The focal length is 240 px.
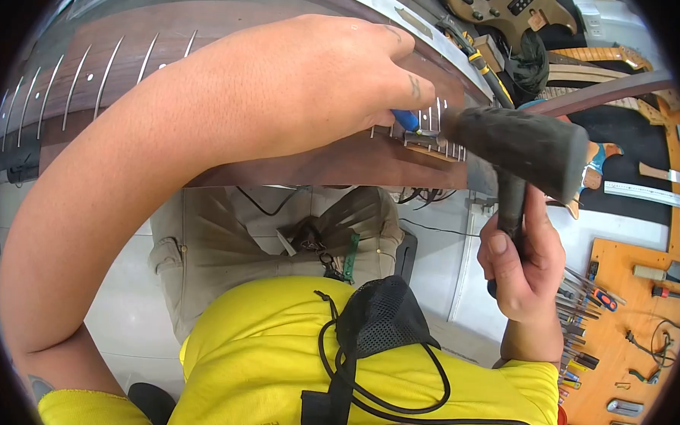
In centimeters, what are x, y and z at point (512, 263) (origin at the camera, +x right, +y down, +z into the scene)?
(13.4, 3.8, 14.2)

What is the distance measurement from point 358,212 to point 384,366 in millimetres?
393

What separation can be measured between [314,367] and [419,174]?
23.6cm

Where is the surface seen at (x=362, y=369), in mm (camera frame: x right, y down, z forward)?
(24, 163, 205)

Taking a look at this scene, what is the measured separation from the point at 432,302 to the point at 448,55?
3.094ft

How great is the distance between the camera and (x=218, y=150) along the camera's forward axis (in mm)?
92

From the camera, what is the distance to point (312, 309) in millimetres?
282

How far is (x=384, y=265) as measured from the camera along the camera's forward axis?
1.719 ft

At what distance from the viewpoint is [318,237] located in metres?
0.52

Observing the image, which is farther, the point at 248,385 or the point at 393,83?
the point at 248,385

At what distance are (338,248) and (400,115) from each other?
1.207ft

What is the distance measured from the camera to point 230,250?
1.170 feet

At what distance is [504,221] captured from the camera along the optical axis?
14.3 cm

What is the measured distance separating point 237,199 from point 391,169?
786 mm

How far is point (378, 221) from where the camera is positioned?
550 mm

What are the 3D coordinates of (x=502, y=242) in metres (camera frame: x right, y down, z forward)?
(0.125, 0.022, 0.148)

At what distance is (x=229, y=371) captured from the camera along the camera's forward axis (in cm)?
17.0

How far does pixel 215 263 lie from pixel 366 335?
26.4 cm

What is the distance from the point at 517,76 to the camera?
0.40 metres
